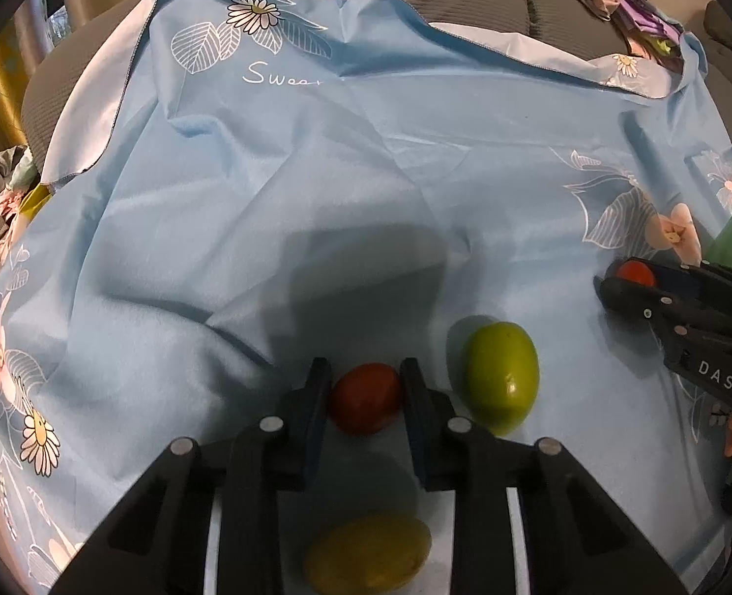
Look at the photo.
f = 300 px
Tell me how far into the scene the red tomato @ (366, 403) sits, measured from the camera. Reply in plain English. -> The camera is separated from the red tomato @ (366, 403) by 4.0 inches.
Could you work out the distance between the red tomato @ (366, 403) and the blue floral bedsheet @ (367, 168)? Reply in plain English. -> The direct distance between the red tomato @ (366, 403) and the blue floral bedsheet @ (367, 168) works out to 4.4 inches.
Say how far the surface at (530, 331) is from the surface at (514, 127). Reply in plain English. -> The distance of the surface at (530, 331) from the surface at (514, 127) is about 7.8 inches.
Can you measure the surface at (189, 366) to the surface at (485, 51)? Reply in plain English. -> Going straight from the surface at (189, 366) to the surface at (485, 51) covers 17.3 inches.
How far is the blue floral bedsheet @ (367, 168) from where the picture was taken? Reply in plain English. -> The depth at the blue floral bedsheet @ (367, 168) is 5.7 inches.
